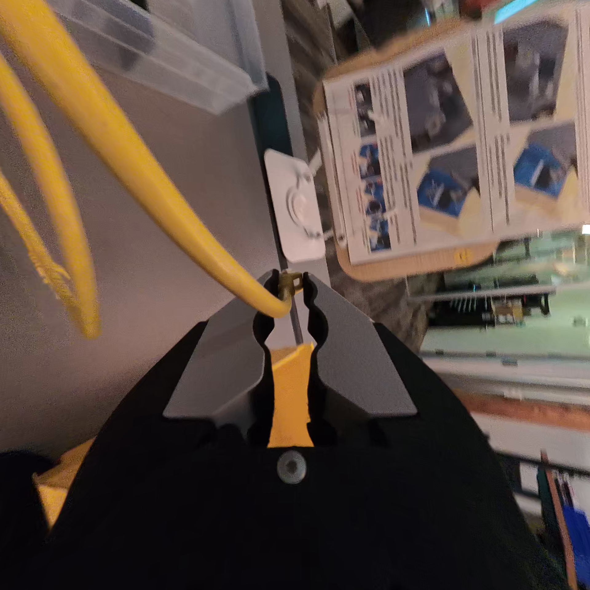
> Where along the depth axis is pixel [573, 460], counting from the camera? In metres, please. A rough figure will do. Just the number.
3.57
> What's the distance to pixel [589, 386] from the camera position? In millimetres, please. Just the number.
3251
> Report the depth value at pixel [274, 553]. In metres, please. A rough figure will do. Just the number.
0.04
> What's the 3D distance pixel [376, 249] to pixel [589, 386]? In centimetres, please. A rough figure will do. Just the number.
487
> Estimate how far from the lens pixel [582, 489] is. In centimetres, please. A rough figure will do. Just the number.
343
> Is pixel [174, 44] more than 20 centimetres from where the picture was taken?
Yes.
